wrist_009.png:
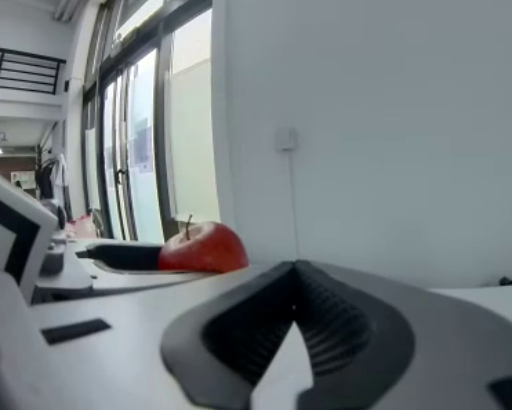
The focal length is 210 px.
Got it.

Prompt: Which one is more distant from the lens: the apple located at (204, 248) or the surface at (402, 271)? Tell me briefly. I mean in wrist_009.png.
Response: Probably the surface at (402, 271).

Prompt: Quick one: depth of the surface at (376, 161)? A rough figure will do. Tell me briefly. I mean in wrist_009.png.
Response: Roughly 60 cm from the viewpoint.

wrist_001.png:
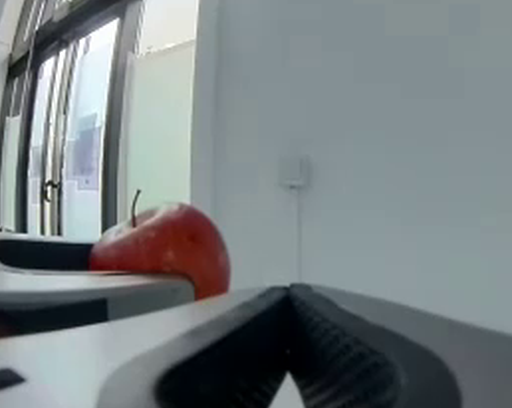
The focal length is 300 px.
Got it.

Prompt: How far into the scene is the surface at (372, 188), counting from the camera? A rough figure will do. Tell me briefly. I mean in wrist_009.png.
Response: Looks like 63 cm.

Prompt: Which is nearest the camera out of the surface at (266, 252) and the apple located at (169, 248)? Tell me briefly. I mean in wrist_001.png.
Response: The apple located at (169, 248) is closer.

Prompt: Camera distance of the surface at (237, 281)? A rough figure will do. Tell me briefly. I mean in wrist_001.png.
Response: Looks like 94 cm.

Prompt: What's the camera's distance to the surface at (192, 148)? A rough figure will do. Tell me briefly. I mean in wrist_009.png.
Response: About 153 cm.

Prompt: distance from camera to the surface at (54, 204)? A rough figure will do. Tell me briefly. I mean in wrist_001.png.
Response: About 212 cm from the camera.

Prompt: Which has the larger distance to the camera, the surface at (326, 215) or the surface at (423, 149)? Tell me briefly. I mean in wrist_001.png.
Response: The surface at (326, 215) is further away.

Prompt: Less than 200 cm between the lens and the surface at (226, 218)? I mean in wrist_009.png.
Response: yes

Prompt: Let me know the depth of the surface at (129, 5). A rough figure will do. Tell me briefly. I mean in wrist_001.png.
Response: Roughly 160 cm.

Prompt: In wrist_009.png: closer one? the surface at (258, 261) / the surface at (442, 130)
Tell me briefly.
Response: The surface at (442, 130) is closest.

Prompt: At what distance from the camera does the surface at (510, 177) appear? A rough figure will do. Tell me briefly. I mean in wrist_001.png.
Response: Roughly 54 cm from the viewpoint.

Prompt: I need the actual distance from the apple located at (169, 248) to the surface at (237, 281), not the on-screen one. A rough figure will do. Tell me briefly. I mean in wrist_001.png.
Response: Estimated: 82 cm.

